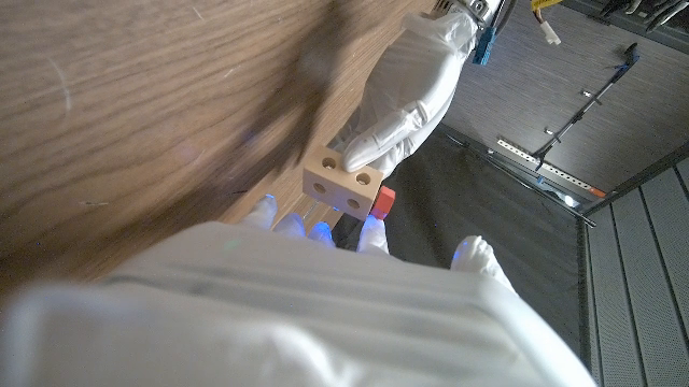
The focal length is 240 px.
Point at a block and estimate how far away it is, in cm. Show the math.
Position in the image: (346, 189)
Endpoints: (305, 166), (375, 197)
Span in pixels = √((375 − 305)² + (197 − 166)²) = 77 px
True span ≈ 6.7 cm
Distance from the camera = focal length × true span / span in pixels = 240 × 6.7 / 77 = 20.9 cm
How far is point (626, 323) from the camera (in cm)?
130.6
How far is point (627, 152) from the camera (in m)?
1.638
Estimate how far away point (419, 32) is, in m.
0.227
